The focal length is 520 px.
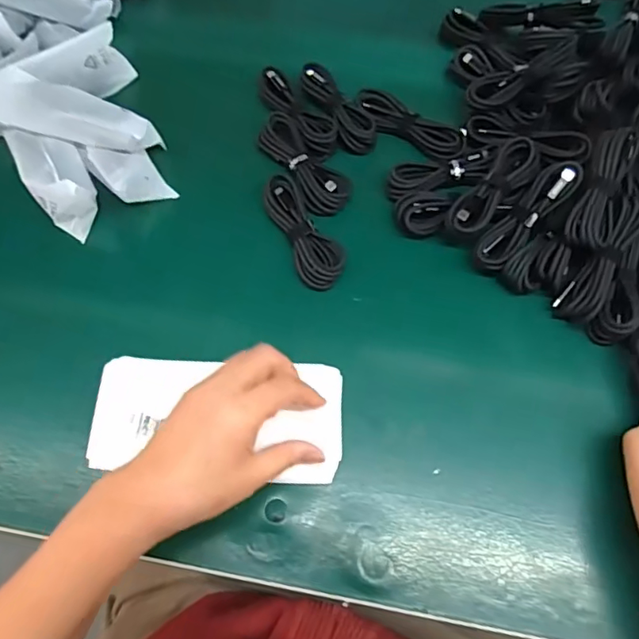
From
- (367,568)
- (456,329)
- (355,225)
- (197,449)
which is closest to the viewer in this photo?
(197,449)

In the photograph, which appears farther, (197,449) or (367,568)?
(367,568)

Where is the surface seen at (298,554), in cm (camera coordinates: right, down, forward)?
(-1.4, 16.2, 35.7)

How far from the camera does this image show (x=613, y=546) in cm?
36.2

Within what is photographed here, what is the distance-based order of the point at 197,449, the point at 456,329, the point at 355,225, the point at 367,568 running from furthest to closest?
the point at 355,225
the point at 456,329
the point at 367,568
the point at 197,449

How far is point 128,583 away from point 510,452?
0.357 m

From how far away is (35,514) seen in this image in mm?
375

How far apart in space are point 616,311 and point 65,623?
0.425 metres

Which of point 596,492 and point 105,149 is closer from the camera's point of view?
point 596,492

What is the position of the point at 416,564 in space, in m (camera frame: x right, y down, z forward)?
(0.066, 0.167, 0.353)

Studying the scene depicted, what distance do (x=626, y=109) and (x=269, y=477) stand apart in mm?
433

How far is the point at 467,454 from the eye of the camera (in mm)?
381

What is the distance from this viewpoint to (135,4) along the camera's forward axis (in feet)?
1.902

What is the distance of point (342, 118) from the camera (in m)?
0.477

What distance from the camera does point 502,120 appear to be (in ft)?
1.544

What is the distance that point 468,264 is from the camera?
0.440 metres

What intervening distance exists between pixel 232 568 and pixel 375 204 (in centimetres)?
31.3

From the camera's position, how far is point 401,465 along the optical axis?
378mm

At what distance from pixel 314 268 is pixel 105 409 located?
19.3cm

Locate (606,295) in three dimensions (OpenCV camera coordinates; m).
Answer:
(0.222, -0.019, 0.401)

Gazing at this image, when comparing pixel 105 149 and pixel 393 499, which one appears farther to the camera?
pixel 105 149

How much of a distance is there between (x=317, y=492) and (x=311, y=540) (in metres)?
0.032

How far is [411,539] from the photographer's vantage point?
0.359 m
